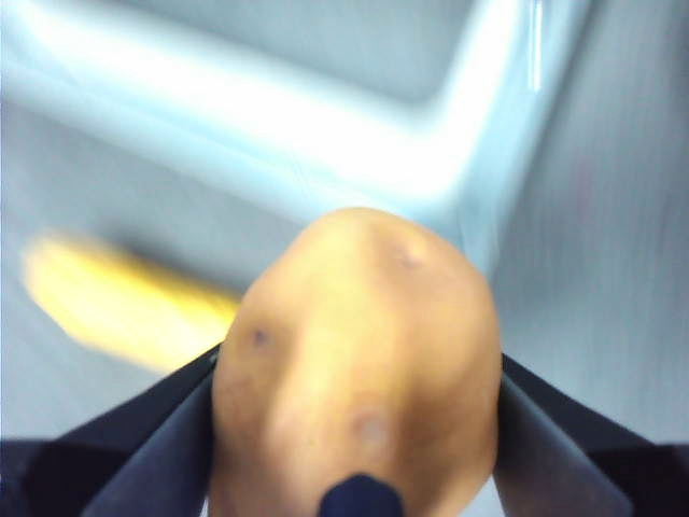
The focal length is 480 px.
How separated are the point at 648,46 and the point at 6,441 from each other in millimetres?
267

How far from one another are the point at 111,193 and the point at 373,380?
241mm

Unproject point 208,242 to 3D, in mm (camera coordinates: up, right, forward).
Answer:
(7, -77, 257)

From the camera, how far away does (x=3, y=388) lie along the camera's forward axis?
10.80 inches

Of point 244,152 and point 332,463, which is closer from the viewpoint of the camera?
point 332,463

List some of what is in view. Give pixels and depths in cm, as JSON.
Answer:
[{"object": "potato", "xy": [361, 377], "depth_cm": 8.0}]

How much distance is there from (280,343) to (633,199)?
0.642 feet

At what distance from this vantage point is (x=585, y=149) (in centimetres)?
22.4

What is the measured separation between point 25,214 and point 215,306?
0.473 feet

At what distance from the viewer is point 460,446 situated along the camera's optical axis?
3.47 inches

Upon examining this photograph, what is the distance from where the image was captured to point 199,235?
25.8 cm

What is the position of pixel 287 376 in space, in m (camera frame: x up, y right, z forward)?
(-0.021, -0.011, 0.083)

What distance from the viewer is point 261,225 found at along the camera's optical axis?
25.2cm

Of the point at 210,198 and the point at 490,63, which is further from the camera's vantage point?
the point at 210,198

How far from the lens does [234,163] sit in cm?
25.8

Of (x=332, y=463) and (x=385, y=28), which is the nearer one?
(x=332, y=463)

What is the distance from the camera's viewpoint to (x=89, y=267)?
0.229 metres

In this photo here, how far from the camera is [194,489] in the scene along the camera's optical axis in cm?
10.2
